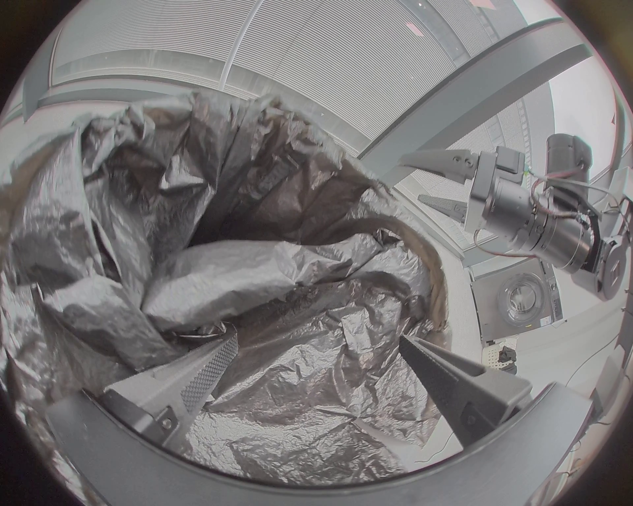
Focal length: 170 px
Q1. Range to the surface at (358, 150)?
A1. It's about 56.2 centimeters away.

